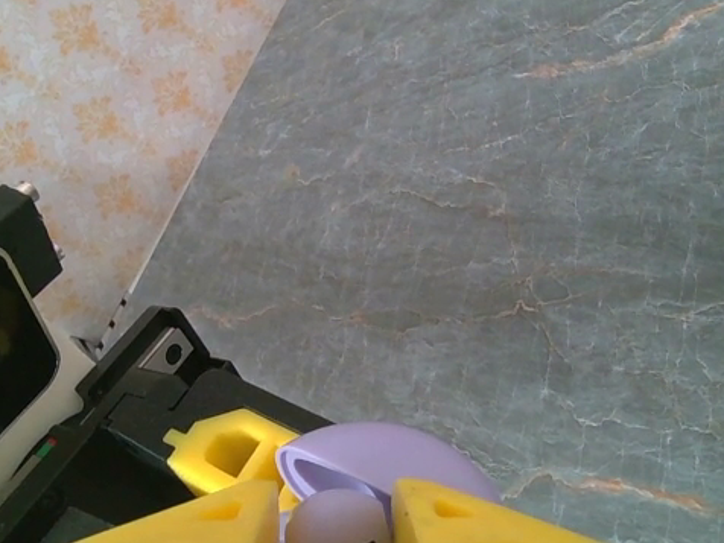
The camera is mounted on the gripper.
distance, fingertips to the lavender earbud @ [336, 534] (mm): 7
